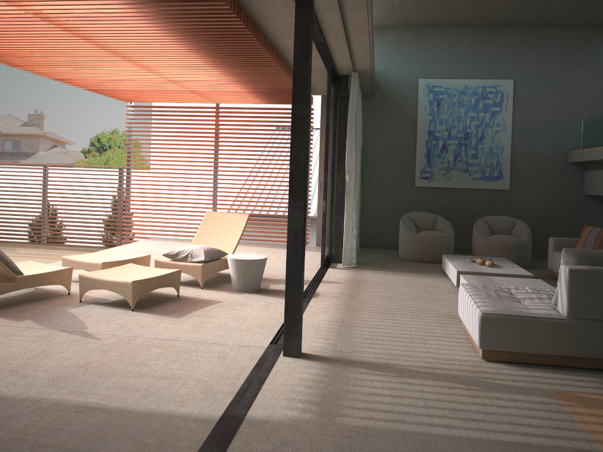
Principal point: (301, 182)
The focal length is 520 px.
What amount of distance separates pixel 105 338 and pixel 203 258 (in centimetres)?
200

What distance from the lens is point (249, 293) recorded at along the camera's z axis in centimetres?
590

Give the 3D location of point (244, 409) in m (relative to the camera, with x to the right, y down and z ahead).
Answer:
(-0.32, 1.28, 2.93)

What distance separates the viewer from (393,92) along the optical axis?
1002cm

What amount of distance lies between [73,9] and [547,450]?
15.8ft

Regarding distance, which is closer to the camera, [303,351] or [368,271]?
[303,351]

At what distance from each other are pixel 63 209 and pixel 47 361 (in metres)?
8.20

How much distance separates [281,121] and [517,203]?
4770mm

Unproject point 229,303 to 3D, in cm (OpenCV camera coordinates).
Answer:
(-75, 127, 544)

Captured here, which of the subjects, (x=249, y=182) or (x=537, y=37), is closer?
(x=537, y=37)

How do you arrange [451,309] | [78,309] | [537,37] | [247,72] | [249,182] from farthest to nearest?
[249,182] → [537,37] → [247,72] → [451,309] → [78,309]

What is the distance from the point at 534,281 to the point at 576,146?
477 cm

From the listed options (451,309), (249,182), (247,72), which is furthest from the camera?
(249,182)

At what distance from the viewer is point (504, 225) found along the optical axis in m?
8.76

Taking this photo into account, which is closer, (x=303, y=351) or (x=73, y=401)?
(x=73, y=401)

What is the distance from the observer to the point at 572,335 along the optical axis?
3736 mm

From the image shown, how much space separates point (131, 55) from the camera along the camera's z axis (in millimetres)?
6468

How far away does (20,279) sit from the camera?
5.04m

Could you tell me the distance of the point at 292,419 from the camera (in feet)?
9.29

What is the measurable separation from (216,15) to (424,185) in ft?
20.6

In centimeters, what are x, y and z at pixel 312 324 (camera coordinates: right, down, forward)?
(10, 128, 469)

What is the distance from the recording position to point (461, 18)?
370 inches

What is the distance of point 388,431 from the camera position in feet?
9.00
